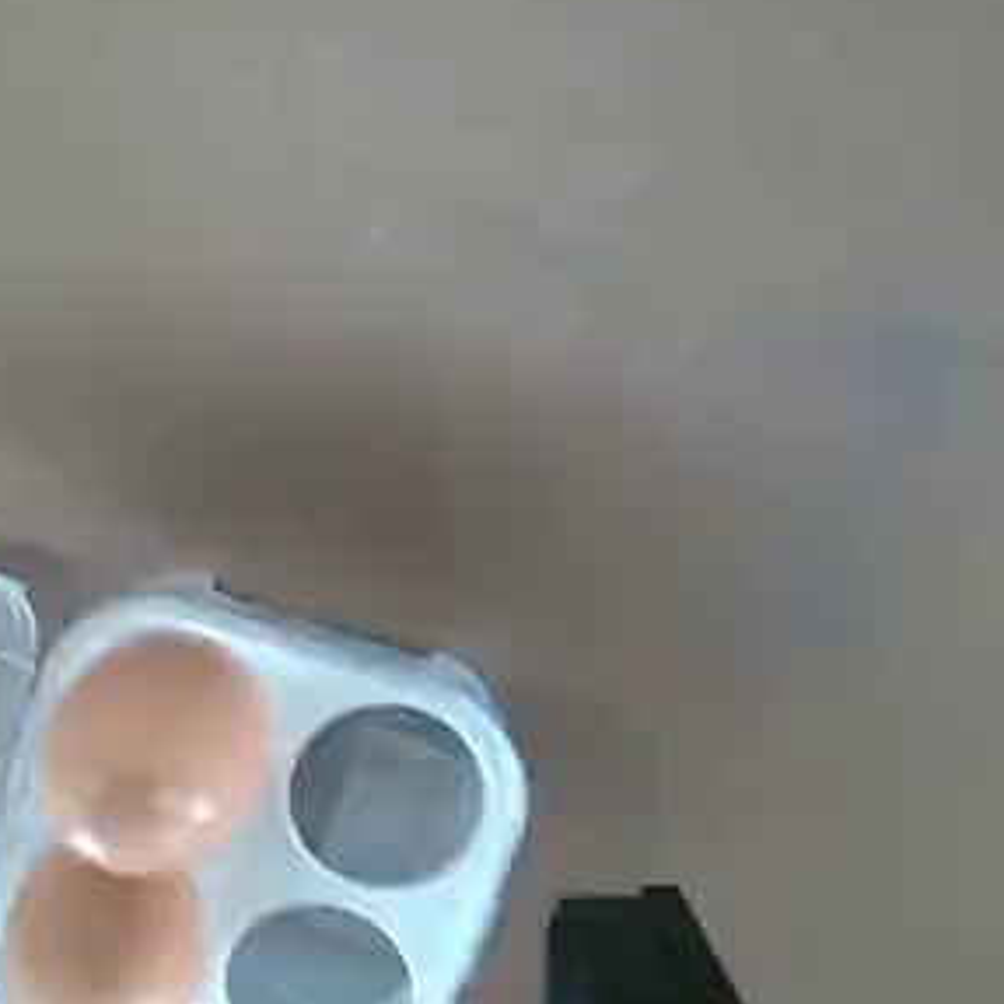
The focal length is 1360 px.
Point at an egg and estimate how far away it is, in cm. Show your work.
Location: (152, 757)
Opposite edges: (153, 634), (153, 869)
Span in pixels = 869 − 634 = 235 px
Real span ≈ 4.5 cm
Depth = focal length × real span ÷ span in pixels = 1360 × 4.5 ÷ 235 = 26.0 cm
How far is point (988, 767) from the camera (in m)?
0.305
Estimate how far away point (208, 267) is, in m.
0.293
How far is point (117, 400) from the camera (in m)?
0.299
